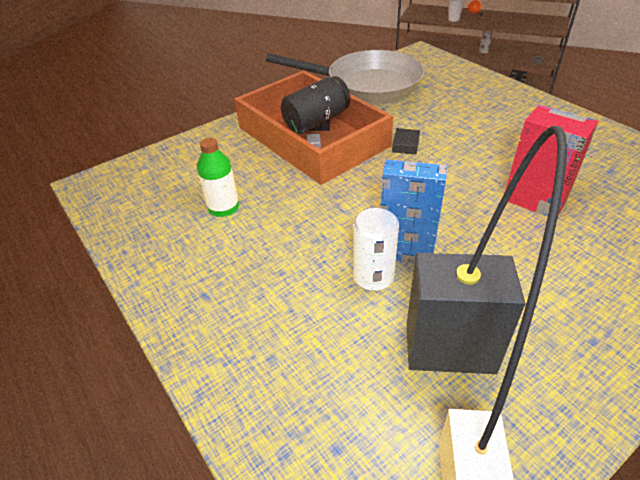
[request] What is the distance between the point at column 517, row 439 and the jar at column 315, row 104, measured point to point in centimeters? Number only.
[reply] 68.6
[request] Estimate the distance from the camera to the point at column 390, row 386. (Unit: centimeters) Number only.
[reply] 65.3
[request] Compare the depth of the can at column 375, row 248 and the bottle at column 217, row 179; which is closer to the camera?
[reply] can
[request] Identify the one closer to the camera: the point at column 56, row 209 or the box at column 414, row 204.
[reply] box at column 414, row 204
